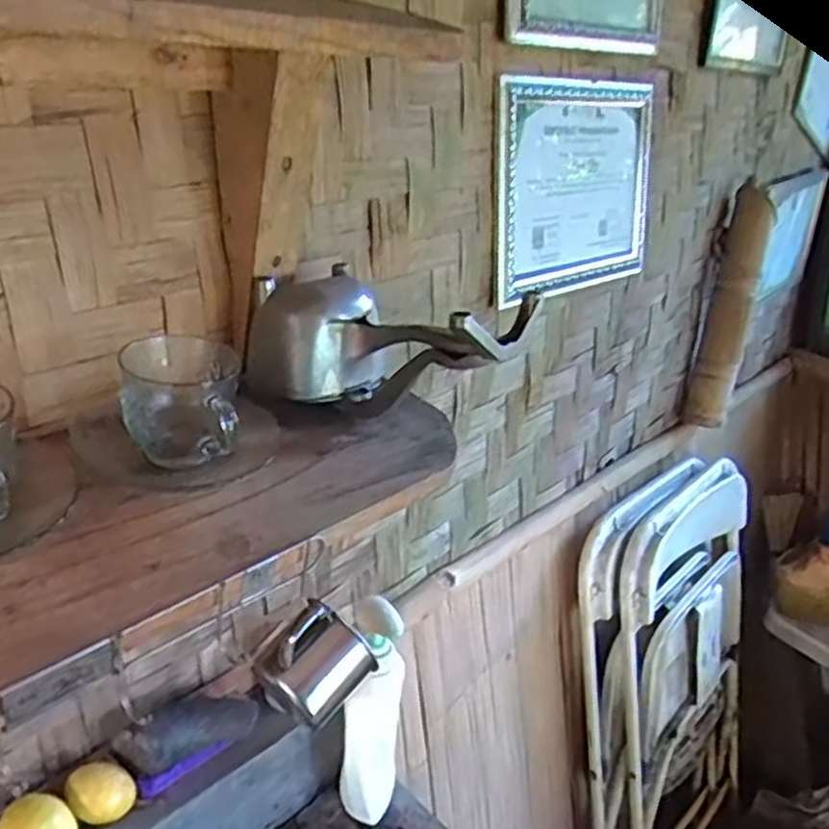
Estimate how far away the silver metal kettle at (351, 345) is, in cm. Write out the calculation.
Edge pixels: (253, 297), (525, 339)
Actual size ≈ 21.8 cm
Size in pixels = √((525 - 253)² + (339 - 297)²) = 275 px
Focal length ≈ 770 px
Depth = focal length × actual size / size in pixels = 770 × 21.8 / 275 = 61.0 cm
